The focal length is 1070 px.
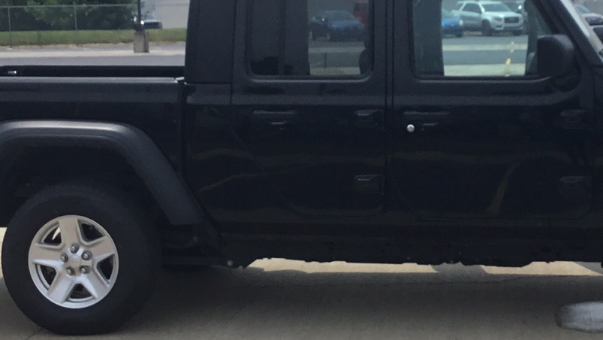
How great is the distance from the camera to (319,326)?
5.91 metres

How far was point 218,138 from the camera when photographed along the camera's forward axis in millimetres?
5618

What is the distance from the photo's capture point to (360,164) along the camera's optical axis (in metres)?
5.50

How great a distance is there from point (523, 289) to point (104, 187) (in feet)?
8.53

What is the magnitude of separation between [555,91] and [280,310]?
2.08m

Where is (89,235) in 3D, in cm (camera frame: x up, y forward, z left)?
(-35, 586, 113)

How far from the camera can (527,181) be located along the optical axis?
5.34m

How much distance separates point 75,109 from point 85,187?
417mm

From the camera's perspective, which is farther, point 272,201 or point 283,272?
point 283,272

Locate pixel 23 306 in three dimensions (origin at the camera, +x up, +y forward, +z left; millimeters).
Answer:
(-722, 5840, 1468)

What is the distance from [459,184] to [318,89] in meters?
0.88

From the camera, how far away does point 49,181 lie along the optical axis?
598cm

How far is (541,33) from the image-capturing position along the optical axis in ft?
17.6

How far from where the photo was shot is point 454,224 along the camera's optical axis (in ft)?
18.0

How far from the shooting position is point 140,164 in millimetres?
5576

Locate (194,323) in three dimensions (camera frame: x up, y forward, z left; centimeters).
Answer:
(-85, 604, 59)

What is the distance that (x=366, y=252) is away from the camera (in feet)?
18.6

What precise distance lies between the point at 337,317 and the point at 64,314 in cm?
148

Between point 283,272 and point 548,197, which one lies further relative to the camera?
point 283,272

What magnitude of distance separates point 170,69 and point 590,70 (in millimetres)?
2802
